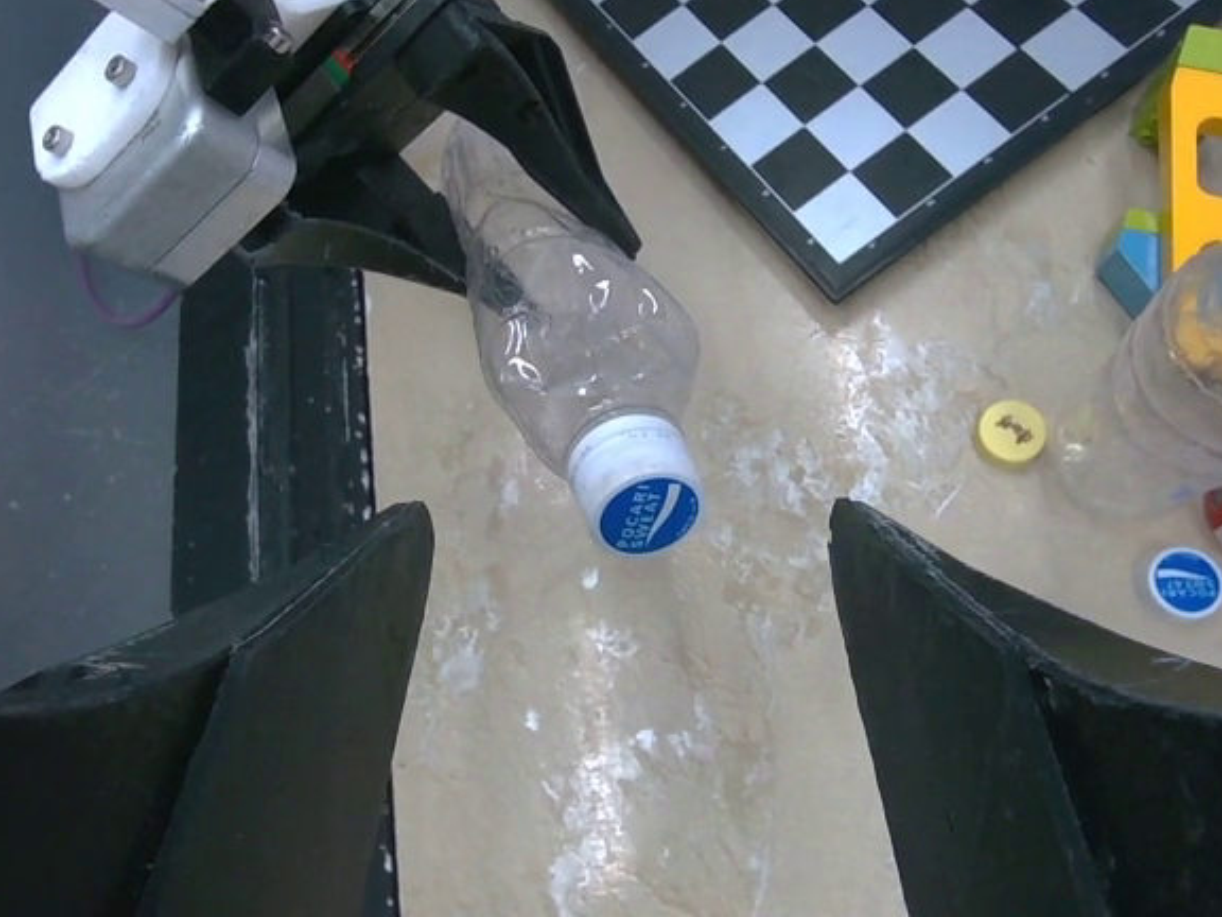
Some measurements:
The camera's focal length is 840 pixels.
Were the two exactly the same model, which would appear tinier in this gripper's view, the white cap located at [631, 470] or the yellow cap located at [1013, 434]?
The yellow cap.
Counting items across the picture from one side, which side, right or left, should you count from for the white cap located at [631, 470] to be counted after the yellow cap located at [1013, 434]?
Right.
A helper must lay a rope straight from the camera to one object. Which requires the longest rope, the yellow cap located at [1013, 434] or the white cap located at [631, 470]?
The yellow cap.
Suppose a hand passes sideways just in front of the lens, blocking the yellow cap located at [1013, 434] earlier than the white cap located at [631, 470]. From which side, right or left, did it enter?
Right.
